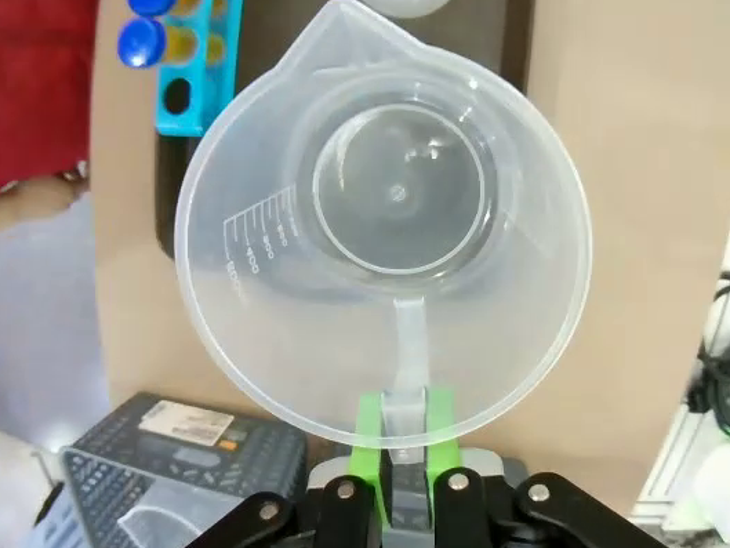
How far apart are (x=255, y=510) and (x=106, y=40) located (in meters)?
0.452

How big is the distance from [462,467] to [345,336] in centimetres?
6.9

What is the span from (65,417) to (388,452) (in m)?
2.124

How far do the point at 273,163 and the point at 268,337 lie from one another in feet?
0.169

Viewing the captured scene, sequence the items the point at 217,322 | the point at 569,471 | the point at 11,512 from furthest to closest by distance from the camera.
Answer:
the point at 11,512, the point at 569,471, the point at 217,322

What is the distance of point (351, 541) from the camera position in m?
0.083

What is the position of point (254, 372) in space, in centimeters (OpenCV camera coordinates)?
(-2.8, 2.4, 12.2)

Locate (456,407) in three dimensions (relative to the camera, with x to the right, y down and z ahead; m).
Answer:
(0.024, 0.035, 0.125)

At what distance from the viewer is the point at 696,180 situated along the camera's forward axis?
1.171ft

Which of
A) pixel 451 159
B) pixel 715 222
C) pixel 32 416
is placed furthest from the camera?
pixel 32 416

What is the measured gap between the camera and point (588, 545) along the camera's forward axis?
0.077m

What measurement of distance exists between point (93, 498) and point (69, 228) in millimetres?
1349

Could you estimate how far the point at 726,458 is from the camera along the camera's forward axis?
0.536 metres

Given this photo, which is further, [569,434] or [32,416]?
[32,416]

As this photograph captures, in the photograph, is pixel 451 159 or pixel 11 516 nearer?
pixel 451 159

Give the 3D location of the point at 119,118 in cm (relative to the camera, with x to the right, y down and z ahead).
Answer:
(-22.5, -14.5, 40.9)

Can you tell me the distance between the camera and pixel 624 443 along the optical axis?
437 millimetres

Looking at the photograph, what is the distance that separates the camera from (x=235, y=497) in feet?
1.171

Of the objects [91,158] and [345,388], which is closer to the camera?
[345,388]

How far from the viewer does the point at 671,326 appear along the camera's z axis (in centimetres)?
39.7

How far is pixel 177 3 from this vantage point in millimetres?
292

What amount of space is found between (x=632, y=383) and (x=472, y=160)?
0.346 m

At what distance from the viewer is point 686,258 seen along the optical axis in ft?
1.237
